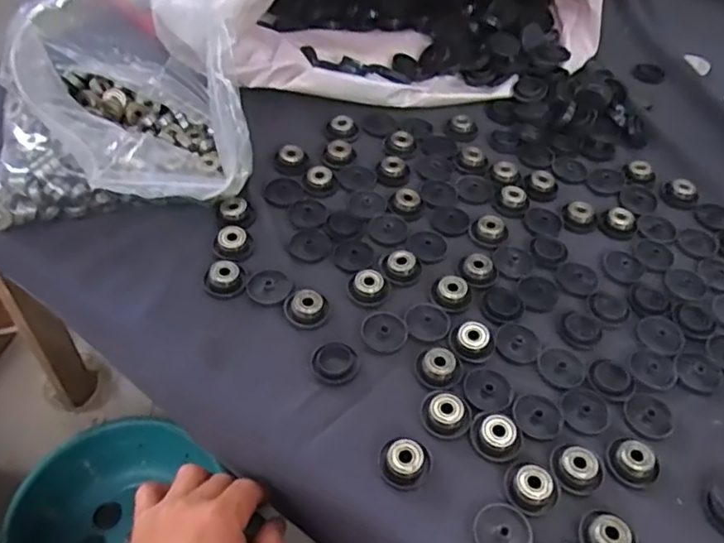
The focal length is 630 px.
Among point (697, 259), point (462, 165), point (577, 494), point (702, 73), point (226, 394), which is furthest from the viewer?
point (702, 73)

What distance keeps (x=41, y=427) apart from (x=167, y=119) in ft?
1.927

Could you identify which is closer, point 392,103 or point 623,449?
point 623,449

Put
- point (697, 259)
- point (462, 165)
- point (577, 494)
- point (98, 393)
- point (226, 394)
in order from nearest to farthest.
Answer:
point (577, 494), point (226, 394), point (697, 259), point (462, 165), point (98, 393)

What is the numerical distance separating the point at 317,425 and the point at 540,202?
296 millimetres

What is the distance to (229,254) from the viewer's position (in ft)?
1.619

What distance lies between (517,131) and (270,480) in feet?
1.342

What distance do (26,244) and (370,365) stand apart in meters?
0.297

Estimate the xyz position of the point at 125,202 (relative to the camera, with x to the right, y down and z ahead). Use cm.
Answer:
(-19.7, -5.8, 52.4)

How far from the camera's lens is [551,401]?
43.0 cm

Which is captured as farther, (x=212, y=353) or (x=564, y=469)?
(x=212, y=353)

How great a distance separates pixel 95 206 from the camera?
51.5cm

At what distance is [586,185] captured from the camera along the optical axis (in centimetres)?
58.7

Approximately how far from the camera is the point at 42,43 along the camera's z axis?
0.545 meters

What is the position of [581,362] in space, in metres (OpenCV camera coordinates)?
(0.157, 0.065, 0.451)

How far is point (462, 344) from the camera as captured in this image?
1.483 ft

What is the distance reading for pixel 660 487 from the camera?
398 mm

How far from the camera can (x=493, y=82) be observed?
67.4 cm

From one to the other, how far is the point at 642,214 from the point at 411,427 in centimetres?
30.7

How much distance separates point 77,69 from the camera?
587mm

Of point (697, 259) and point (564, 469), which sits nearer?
point (564, 469)

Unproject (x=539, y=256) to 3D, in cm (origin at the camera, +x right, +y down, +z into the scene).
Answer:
(14.7, -1.3, 52.1)

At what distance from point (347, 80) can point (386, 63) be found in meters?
0.090
